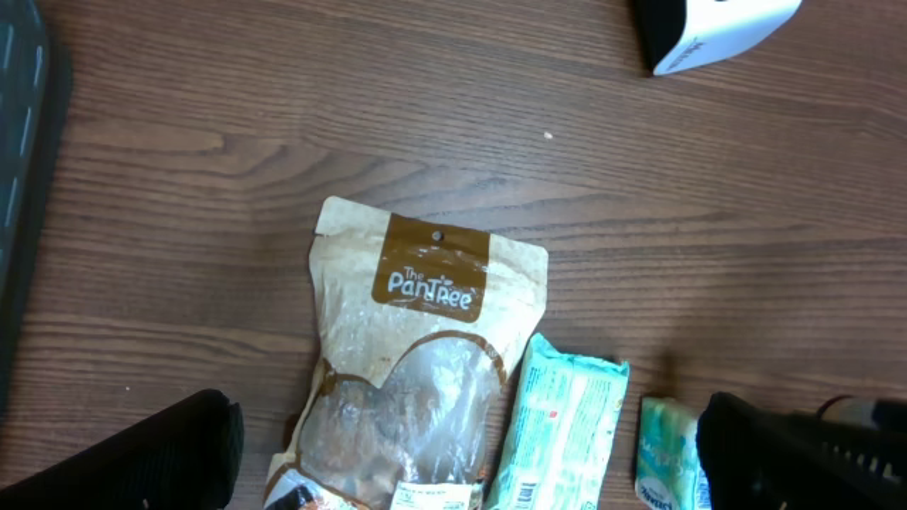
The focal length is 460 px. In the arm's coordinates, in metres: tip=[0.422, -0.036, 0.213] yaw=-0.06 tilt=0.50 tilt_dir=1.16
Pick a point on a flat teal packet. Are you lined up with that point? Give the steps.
Flat teal packet: pixel (563, 417)
Going straight down, the gripper lands at: (396, 314)
Offset right in the picture ≈ 0.111 m
Offset up in the picture ≈ -0.070 m
Picture right, in the arm's axes = (cos(yaw), sin(yaw)) = (cos(-0.06), sin(-0.06)) = (0.998, -0.060)
Picture up, in the arm's axes = (-sin(yaw), cos(yaw)) = (0.060, 0.998)
Move = offset right * picture right + offset up * picture up = 0.111 * (0.998, -0.060) + (-0.070) * (0.060, 0.998) = (0.107, -0.077) m
Goal = tip + move = (0.422, -0.036) + (0.107, -0.077) = (0.529, -0.113) m
Distance to move = sqrt(0.107^2 + (-0.077)^2) = 0.132 m
Lined up (within 0.02 m)? 0.132 >= 0.02, so no
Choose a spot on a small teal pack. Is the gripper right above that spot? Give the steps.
Small teal pack: pixel (666, 452)
Going straight down, the gripper lands at: (396, 314)
Offset right in the picture ≈ 0.183 m
Offset up in the picture ≈ -0.096 m
Picture right, in the arm's axes = (cos(yaw), sin(yaw)) = (cos(-0.06), sin(-0.06)) = (0.998, -0.060)
Picture up, in the arm's axes = (-sin(yaw), cos(yaw)) = (0.060, 0.998)
Move = offset right * picture right + offset up * picture up = 0.183 * (0.998, -0.060) + (-0.096) * (0.060, 0.998) = (0.177, -0.107) m
Goal = tip + move = (0.422, -0.036) + (0.177, -0.107) = (0.599, -0.143) m
Distance to move = sqrt(0.177^2 + (-0.107)^2) = 0.207 m
Lined up (within 0.02 m)? 0.207 >= 0.02, so no
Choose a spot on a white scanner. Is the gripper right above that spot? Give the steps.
White scanner: pixel (709, 29)
Going straight down, the gripper lands at: (396, 314)
Offset right in the picture ≈ 0.193 m
Offset up in the picture ≈ 0.181 m
Picture right, in the arm's axes = (cos(yaw), sin(yaw)) = (cos(-0.06), sin(-0.06)) = (0.998, -0.060)
Picture up, in the arm's axes = (-sin(yaw), cos(yaw)) = (0.060, 0.998)
Move = offset right * picture right + offset up * picture up = 0.193 * (0.998, -0.060) + 0.181 * (0.060, 0.998) = (0.203, 0.169) m
Goal = tip + move = (0.422, -0.036) + (0.203, 0.169) = (0.625, 0.133) m
Distance to move = sqrt(0.203^2 + 0.169^2) = 0.264 m
Lined up (within 0.02 m)? 0.264 >= 0.02, so no
